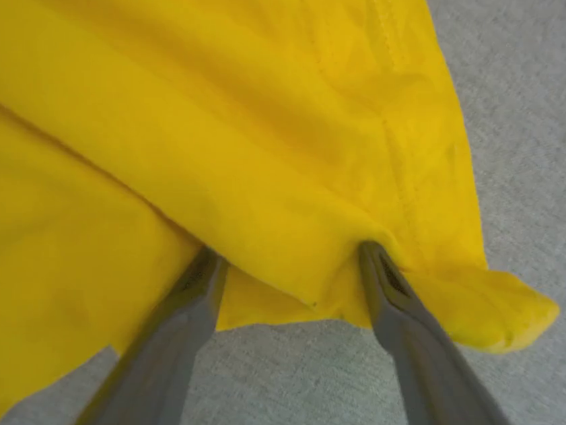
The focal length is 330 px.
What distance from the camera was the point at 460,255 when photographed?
0.112 metres

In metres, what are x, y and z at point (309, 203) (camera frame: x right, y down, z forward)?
(0.008, -0.003, 0.101)

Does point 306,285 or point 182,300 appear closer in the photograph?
point 182,300

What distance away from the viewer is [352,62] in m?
0.106

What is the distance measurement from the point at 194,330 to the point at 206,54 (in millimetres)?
78

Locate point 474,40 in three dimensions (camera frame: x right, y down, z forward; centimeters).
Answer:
(6.5, -5.9, 11.2)

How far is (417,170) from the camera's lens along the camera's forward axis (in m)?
0.107

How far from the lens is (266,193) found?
0.326ft

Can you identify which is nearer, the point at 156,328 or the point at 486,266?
the point at 156,328

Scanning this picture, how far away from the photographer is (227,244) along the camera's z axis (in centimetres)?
9.8

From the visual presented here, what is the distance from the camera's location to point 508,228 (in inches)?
4.64

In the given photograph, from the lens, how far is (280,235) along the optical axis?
3.94 inches

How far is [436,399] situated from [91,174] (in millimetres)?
105

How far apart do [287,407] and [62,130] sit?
0.374 ft

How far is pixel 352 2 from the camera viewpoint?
104 mm

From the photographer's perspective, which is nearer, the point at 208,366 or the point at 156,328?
the point at 156,328

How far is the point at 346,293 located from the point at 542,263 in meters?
0.077

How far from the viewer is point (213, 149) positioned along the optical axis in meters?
0.098

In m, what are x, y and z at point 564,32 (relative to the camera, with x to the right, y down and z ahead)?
(0.101, -0.065, 0.116)

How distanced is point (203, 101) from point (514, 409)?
0.522ft

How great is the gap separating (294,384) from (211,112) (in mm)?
95
